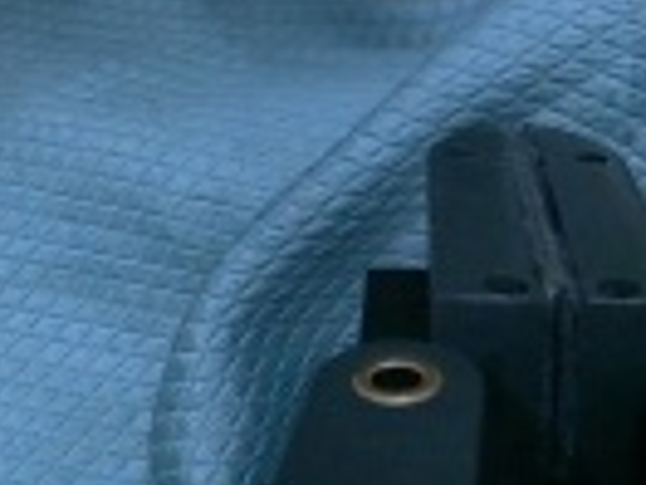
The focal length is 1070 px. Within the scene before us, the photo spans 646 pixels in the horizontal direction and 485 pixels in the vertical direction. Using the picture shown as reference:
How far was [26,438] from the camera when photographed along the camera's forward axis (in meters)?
0.13

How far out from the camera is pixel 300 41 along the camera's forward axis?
0.521 feet

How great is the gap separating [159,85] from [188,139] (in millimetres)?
17

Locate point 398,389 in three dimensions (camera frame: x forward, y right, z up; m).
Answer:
(0.074, 0.005, -0.010)

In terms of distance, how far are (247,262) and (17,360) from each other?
3.6 centimetres

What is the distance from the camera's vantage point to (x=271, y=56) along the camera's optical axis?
15.9 cm

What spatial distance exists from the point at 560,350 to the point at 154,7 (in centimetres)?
11.0

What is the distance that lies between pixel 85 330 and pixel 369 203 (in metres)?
0.04

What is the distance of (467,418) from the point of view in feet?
0.22

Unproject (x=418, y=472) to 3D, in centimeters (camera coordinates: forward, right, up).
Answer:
(6.3, 0.6, -1.3)

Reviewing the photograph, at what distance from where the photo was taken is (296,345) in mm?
121

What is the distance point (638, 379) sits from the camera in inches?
3.02

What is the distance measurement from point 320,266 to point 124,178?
1.52 inches

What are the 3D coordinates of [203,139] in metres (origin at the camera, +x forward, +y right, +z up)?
(0.147, -0.016, 0.014)

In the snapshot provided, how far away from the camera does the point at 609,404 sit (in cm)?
7.7

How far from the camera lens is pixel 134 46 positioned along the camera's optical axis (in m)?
0.17

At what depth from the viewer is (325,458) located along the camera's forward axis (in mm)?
65
